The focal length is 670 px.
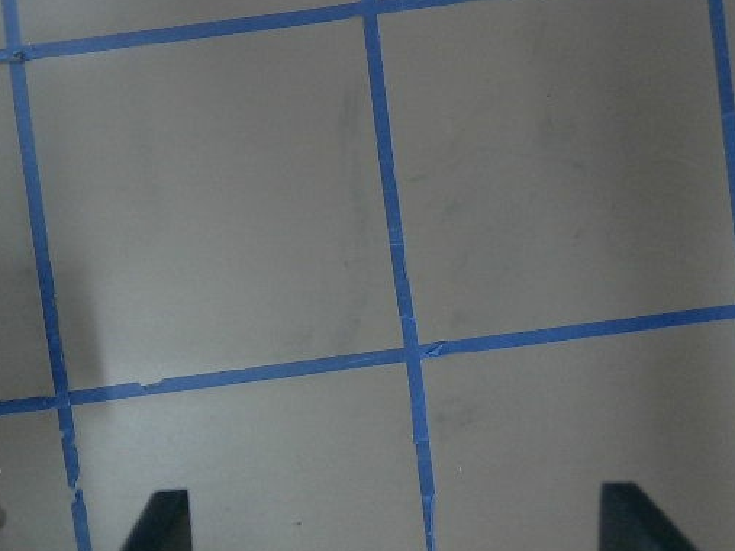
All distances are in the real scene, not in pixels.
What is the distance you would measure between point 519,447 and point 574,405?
0.159 ft

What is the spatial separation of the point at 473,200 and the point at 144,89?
0.775ft

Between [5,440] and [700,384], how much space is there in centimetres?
48.6

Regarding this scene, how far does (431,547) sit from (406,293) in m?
0.181

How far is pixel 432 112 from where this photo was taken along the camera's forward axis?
458 mm

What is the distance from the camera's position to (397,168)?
46.0 centimetres

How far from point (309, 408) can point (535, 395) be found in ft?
0.518

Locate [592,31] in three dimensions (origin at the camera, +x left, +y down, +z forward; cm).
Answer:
(-15.2, -16.6, 45.9)

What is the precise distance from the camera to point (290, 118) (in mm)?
454

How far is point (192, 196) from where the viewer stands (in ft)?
1.491

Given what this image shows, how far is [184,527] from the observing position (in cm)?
14.1

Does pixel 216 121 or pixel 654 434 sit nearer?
pixel 216 121

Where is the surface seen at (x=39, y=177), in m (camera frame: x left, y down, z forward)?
(0.223, -0.067, 0.448)

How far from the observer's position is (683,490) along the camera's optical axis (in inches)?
19.15

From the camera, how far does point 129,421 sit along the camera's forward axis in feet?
1.521

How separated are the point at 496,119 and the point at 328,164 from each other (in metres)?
0.119

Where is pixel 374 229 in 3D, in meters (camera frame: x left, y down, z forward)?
(-0.005, -0.031, 0.462)

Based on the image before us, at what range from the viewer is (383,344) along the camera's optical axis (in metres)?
0.469

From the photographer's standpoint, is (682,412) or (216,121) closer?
(216,121)

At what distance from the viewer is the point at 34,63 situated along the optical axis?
0.443 meters
